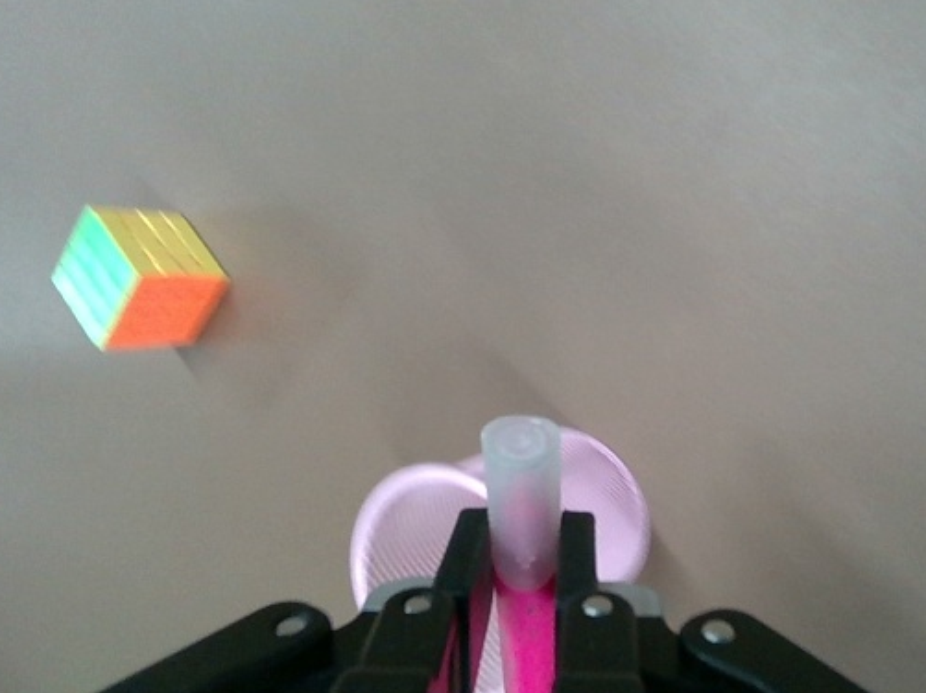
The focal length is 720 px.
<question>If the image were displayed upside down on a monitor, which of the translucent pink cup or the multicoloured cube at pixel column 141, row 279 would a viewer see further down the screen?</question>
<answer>The multicoloured cube.</answer>
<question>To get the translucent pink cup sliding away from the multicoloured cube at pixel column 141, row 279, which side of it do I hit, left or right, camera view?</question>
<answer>Left.</answer>
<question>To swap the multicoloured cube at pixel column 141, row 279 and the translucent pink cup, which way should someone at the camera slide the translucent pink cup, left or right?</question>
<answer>Left.</answer>
